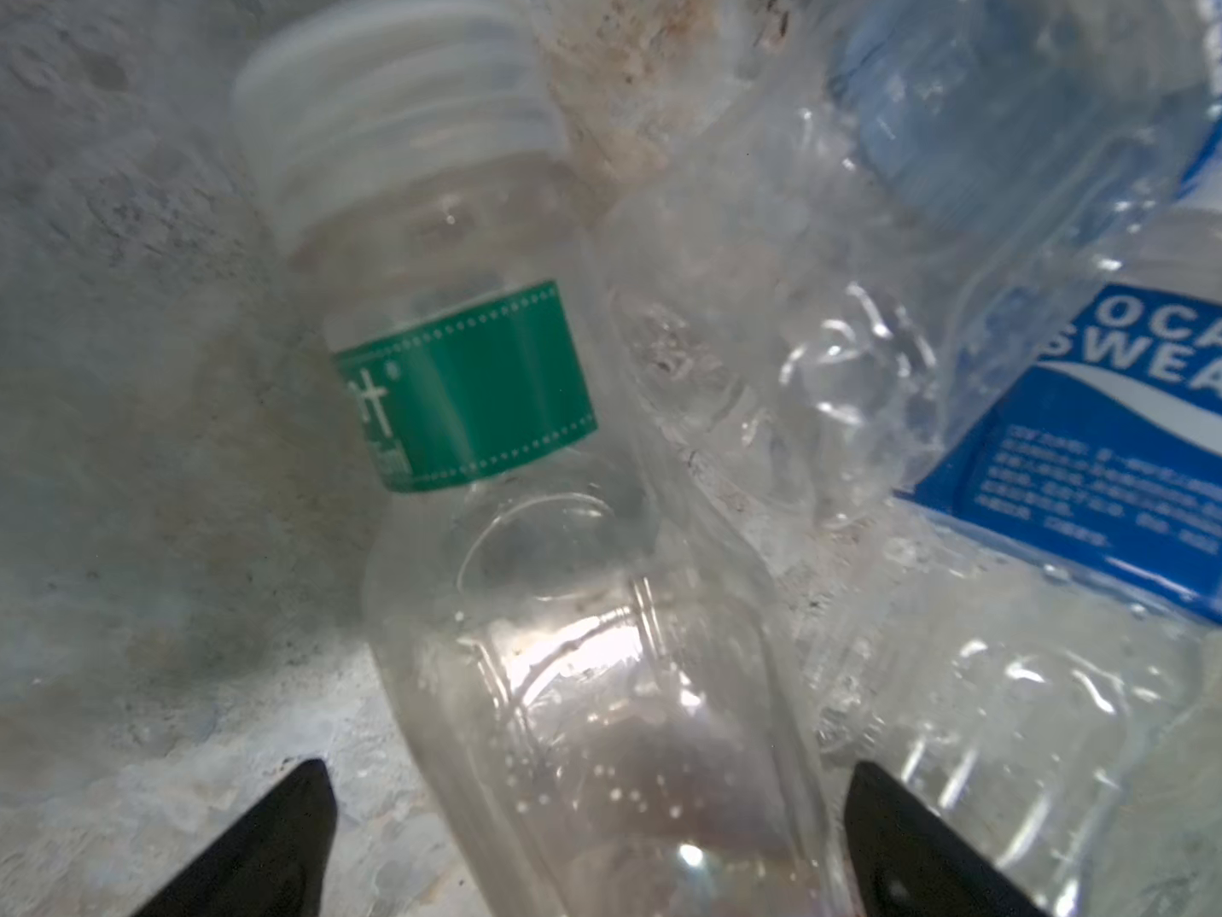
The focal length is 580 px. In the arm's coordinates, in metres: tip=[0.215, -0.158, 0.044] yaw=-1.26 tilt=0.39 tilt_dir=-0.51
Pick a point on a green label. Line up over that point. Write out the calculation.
Green label: pixel (467, 388)
Going straight down, the gripper lands at: (533, 657)
Error right in the image ~ -0.017 m
Error up in the image ~ 0.062 m
Image right, in the arm's axes = (cos(yaw), sin(yaw)) = (cos(-1.26), sin(-1.26)) = (0.306, -0.952)
Image up, in the arm's axes = (-sin(yaw), cos(yaw)) = (0.952, 0.306)
Move = error right * image right + error up * image up = -0.017 * (0.306, -0.952) + 0.062 * (0.952, 0.306) = (0.054, 0.035) m
Goal = tip + move = (0.215, -0.158) + (0.054, 0.035) = (0.269, -0.123) m
Distance to move = sqrt(0.054**2 + 0.035**2) = 0.064 m
Lined up to begin with (within 0.02 m)? 0.064 >= 0.02, so no
